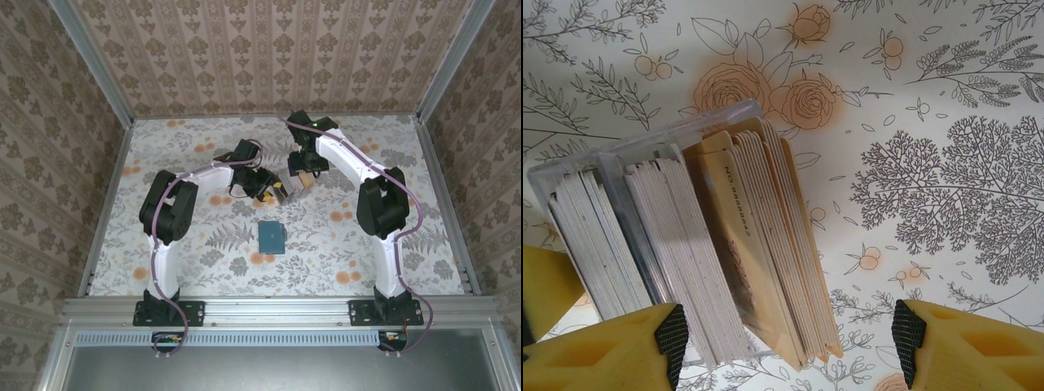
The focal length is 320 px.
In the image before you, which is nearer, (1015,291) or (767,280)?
(767,280)

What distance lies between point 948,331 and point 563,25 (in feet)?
0.678

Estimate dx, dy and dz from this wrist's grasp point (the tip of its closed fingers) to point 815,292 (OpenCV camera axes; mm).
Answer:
(9, -1, 18)

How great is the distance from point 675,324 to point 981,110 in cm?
18.4

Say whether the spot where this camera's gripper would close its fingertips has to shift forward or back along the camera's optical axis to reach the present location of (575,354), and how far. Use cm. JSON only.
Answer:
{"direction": "back", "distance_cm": 2.5}

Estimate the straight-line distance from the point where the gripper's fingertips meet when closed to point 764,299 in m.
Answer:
0.026

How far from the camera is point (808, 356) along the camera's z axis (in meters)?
0.115

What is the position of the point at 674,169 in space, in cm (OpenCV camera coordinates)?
(-3.9, -0.9, 11.2)

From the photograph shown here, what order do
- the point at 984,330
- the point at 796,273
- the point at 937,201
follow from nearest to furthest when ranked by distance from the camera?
1. the point at 984,330
2. the point at 796,273
3. the point at 937,201

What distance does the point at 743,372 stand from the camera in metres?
0.206

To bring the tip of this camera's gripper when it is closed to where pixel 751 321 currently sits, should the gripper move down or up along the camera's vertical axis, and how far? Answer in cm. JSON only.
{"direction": "down", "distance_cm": 1.9}

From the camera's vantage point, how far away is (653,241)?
11.7 cm

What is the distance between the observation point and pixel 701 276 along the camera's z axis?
12.0 centimetres

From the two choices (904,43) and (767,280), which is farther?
(904,43)

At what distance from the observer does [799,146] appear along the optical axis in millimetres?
176

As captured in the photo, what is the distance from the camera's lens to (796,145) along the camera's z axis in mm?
175

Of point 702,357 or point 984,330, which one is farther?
point 702,357

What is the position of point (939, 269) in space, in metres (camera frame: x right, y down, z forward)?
(0.095, 0.046, 0.196)

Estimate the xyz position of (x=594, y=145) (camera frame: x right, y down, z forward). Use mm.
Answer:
(-104, -27, 171)

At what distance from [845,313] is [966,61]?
161 mm

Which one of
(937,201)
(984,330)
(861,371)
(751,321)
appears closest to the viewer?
(984,330)

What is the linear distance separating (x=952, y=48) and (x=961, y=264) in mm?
125

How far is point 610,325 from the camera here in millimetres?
76

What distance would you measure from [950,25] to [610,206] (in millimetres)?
186

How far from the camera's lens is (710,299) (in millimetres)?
122

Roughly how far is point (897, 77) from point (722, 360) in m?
0.161

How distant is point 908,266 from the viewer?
0.194 m
